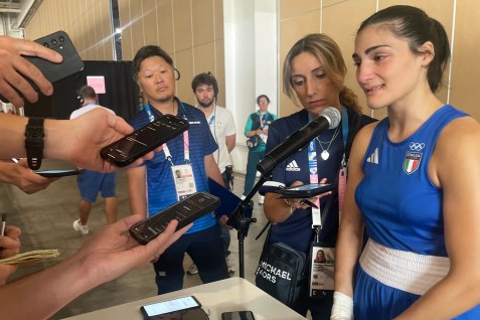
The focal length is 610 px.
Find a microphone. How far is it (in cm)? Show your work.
Pixel: (299, 140)
Edge pixels: (259, 170), (338, 111)
Size in pixels = √((338 − 259)² + (170 − 111)²) = 99 px
Real size ≈ 20.6 cm
Depth = focal length × real size / size in pixels = 610 × 20.6 / 99 = 126.9 cm
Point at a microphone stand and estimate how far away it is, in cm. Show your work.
Pixel: (245, 220)
Edge pixels: (238, 276), (262, 174)
Size in pixels = √((262 − 238)² + (276 − 174)²) = 105 px
Real size ≈ 23.5 cm
Depth = focal length × real size / size in pixels = 610 × 23.5 / 105 = 136.5 cm
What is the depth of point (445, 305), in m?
1.18
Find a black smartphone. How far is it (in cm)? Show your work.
Pixel: (177, 213)
Edge pixels: (131, 234), (217, 197)
Size in pixels = √((217 − 131)² + (234 − 197)²) = 94 px
Real size ≈ 17.1 cm
Depth = focal length × real size / size in pixels = 610 × 17.1 / 94 = 111.0 cm
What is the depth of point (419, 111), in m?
1.27
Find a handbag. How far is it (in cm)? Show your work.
Pixel: (285, 269)
Edge pixels: (272, 295), (328, 197)
Size in pixels = √((328 − 272)² + (295 − 197)²) = 113 px
Real size ≈ 29.2 cm
Depth = focal length × real size / size in pixels = 610 × 29.2 / 113 = 157.6 cm
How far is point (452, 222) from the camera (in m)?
1.17
